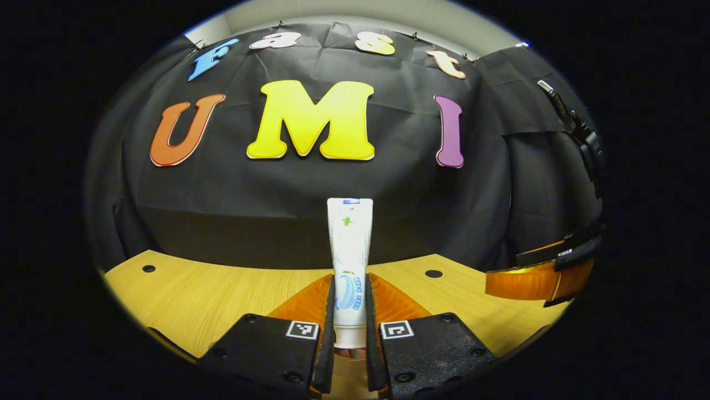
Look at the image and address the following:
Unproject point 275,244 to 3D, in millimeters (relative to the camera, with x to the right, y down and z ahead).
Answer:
(-197, 111, 409)

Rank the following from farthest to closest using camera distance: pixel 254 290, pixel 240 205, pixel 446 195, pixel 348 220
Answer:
pixel 446 195 > pixel 240 205 > pixel 254 290 > pixel 348 220

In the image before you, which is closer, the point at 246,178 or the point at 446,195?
the point at 246,178

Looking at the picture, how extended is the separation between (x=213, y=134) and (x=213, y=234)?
0.31 metres

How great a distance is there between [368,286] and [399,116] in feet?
1.75

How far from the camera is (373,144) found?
461mm

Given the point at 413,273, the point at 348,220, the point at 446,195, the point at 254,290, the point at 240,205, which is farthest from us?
the point at 446,195

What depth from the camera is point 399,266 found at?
1.634 ft

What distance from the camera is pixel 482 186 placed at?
0.56 meters

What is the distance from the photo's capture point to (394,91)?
46.9 cm

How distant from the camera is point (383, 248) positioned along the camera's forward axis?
1.706 feet

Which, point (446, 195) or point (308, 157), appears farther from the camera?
point (446, 195)

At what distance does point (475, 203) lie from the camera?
1.852ft

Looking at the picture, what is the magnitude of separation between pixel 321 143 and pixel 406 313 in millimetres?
446

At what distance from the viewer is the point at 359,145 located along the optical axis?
0.45 meters

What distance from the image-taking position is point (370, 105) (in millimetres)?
448

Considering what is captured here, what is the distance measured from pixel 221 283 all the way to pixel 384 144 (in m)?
0.58

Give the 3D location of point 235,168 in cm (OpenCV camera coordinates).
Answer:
(-29.9, -10.9, 36.9)

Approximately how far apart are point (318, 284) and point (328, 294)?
19 millimetres

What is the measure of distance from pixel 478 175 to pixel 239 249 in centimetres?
83.0

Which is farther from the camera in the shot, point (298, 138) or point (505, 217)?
point (505, 217)

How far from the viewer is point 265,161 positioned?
1.295ft

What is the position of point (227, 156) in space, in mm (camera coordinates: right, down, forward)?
(-326, -146, 360)
